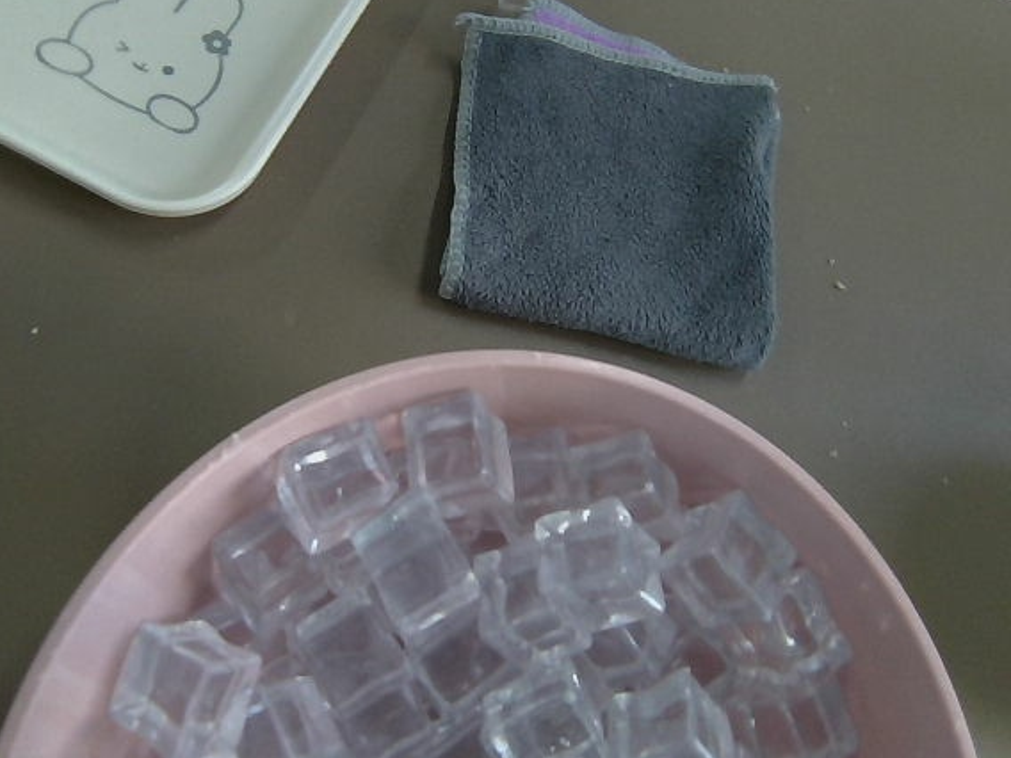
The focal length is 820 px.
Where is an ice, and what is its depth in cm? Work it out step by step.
Pixel: (186, 684)
Endpoints: (121, 669), (244, 710)
Span in pixels = √((244 - 121)² + (710 - 669)²) = 130 px
Real span ≈ 2.8 cm
Distance = focal length · real span / span in pixels = 820 · 2.8 / 130 = 17.7 cm
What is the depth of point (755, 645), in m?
0.210
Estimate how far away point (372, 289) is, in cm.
28.4
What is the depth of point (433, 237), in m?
0.295
